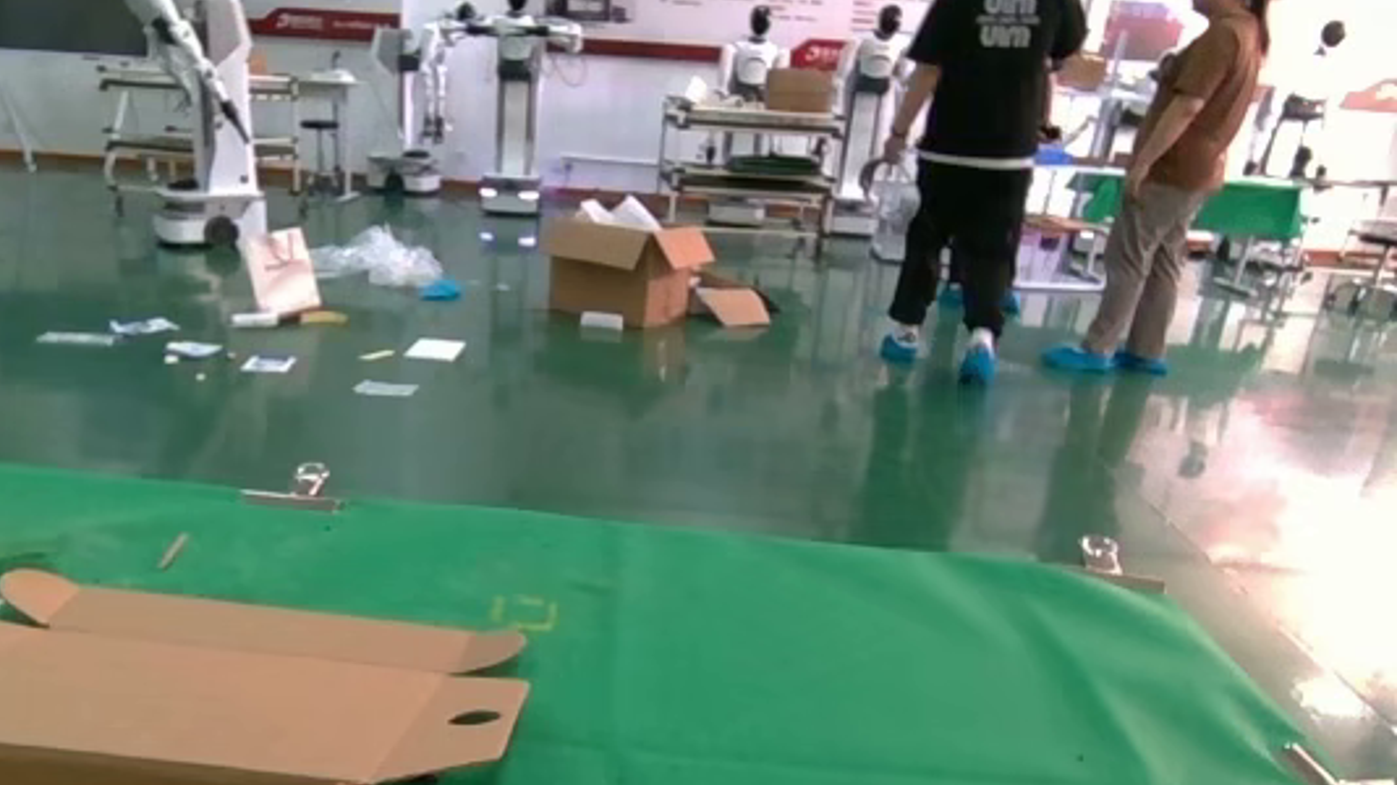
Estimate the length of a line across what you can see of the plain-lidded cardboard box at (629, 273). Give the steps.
Physical span ≈ 57.7 cm
Endpoints: (550, 267), (688, 279)
Apparent span = sqrt((688 - 550)^2 + (279 - 267)^2) = 139 px
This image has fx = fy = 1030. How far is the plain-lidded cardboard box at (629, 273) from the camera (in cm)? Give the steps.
Depth = focal length * physical span / apparent span = 1030 * 57.7 / 139 = 427.6 cm
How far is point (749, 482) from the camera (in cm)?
288.8
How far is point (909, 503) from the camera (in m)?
2.821
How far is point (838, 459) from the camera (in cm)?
308.4
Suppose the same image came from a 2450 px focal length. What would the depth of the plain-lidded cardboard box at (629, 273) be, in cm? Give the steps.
Depth = focal length * physical span / apparent span = 2450 * 57.7 / 139 = 1017.0 cm
